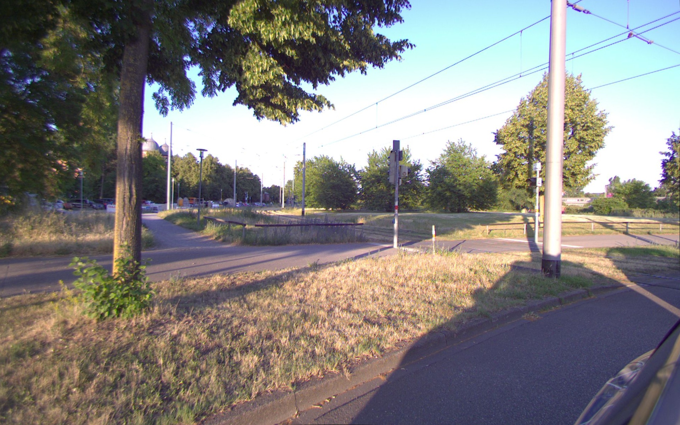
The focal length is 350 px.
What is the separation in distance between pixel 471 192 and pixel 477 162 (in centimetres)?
431

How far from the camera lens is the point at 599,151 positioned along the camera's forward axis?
22.4 metres

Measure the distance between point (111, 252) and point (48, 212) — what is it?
5316mm

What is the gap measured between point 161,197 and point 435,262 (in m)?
79.1

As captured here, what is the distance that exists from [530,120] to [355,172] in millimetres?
33434

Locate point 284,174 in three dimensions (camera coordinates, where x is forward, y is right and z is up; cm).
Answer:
(6481, -934, 598)

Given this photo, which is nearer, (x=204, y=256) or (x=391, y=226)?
(x=204, y=256)

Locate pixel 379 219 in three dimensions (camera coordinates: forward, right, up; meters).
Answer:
(31.22, 3.87, -0.90)

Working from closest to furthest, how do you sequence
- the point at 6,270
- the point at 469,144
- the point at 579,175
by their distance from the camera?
the point at 6,270 → the point at 579,175 → the point at 469,144

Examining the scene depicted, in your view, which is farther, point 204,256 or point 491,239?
point 491,239

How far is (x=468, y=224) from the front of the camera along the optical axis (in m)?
23.9

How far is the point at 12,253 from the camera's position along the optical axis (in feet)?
26.6

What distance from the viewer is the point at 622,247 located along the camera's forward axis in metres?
13.2

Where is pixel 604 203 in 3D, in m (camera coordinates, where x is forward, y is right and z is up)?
(70.76, 54.14, 0.97)

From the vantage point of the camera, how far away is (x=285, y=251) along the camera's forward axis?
10.6 meters

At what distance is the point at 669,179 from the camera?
2583cm

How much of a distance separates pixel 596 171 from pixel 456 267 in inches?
713

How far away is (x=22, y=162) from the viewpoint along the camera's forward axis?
1825 centimetres

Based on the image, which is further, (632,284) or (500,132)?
(500,132)

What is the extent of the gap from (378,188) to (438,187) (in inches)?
325

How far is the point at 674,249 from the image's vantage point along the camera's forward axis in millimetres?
12237

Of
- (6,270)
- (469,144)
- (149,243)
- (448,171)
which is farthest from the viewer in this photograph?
(469,144)

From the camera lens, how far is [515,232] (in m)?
18.9
